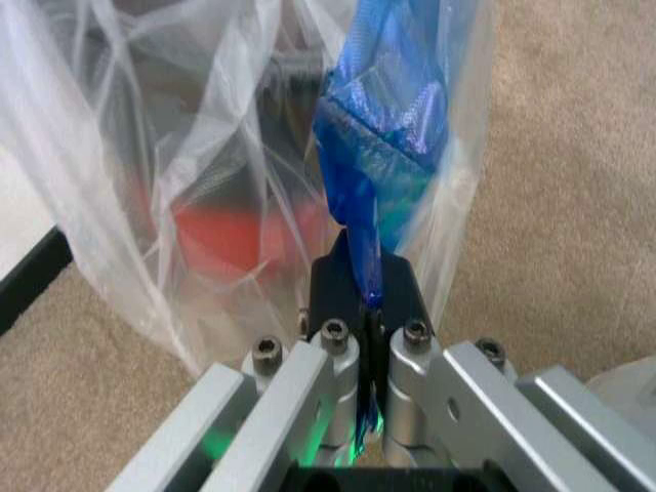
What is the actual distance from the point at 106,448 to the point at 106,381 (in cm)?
6.5

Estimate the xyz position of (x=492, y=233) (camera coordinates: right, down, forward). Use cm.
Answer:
(22.5, -1.7, 44.9)

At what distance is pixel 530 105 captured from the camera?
1.711 feet

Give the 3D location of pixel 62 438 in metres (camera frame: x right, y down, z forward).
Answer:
(-0.340, 0.181, 0.421)

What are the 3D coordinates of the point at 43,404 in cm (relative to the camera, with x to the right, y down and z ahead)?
(-37.9, 15.4, 43.8)

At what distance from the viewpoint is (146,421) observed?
41.9cm

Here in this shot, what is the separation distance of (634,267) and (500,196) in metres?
0.17

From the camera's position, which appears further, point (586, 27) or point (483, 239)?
point (586, 27)

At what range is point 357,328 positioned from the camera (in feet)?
0.32

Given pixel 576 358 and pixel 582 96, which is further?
pixel 582 96

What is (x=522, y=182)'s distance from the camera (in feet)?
1.55

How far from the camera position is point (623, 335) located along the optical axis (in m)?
0.39

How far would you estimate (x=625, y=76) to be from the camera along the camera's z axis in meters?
0.52

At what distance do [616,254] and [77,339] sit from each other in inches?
28.96

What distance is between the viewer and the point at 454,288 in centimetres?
42.5

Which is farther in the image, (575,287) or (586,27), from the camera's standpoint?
(586,27)

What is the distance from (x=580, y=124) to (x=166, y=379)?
657 mm

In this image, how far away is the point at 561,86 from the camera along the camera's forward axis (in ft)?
1.73

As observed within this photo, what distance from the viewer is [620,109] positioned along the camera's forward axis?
0.50 m

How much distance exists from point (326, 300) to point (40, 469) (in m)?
0.51

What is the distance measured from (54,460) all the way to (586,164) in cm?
77.3
